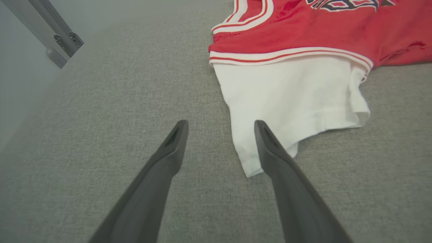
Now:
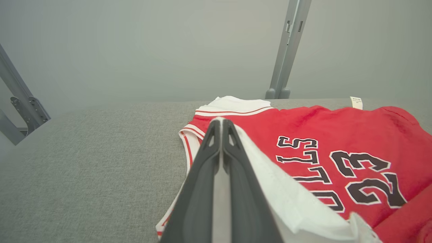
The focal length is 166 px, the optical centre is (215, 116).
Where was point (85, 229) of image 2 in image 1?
[158, 79]
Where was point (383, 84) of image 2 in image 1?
out of view
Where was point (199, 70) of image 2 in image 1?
out of view
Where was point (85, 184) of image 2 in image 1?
[147, 55]
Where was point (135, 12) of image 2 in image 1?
out of view
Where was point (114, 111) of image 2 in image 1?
[154, 13]
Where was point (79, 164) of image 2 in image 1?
[137, 46]
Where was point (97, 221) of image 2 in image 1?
[166, 74]
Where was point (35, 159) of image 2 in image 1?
[97, 51]
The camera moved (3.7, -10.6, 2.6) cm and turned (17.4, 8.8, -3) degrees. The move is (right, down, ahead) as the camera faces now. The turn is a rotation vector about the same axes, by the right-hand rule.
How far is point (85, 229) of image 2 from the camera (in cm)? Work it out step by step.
Same point in image 1: (158, 79)
Lens distortion: too large to triangulate
Depth ≈ 16.3 cm
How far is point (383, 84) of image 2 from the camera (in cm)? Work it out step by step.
Same point in image 1: out of view, so can't triangulate
Depth ≈ 74.9 cm
